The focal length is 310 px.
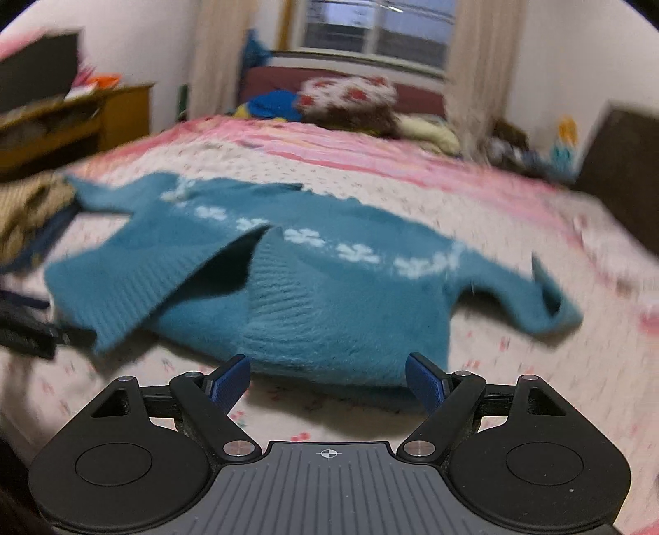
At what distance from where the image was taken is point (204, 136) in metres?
0.90

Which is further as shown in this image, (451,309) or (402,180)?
(402,180)

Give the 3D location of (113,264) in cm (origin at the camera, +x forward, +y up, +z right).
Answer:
(26.3, 2.0, -22.8)

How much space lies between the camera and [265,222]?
0.42 metres

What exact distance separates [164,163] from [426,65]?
6.907 ft

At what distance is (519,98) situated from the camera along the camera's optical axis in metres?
1.61

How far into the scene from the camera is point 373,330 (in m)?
0.23

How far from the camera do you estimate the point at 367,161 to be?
78.9 centimetres

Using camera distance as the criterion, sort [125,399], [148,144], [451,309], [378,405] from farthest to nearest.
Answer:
[148,144], [451,309], [378,405], [125,399]

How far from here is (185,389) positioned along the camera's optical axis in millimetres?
78

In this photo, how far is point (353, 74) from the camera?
1.85m

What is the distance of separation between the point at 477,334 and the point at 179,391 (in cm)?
30.0

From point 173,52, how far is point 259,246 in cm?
245.4

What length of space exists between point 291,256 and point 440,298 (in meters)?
0.17

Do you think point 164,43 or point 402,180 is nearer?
point 402,180

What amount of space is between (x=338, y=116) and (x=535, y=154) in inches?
43.25

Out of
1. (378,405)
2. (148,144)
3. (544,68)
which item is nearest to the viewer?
(378,405)

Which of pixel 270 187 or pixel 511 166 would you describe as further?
pixel 511 166

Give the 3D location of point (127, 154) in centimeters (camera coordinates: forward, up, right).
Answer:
(72.1, 39.1, -61.5)

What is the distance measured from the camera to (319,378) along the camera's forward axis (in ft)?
0.70

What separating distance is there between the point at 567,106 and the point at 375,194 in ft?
5.77

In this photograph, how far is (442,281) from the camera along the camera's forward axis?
0.34 metres

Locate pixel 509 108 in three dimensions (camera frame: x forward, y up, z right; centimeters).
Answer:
(169.1, 127.3, 129.6)
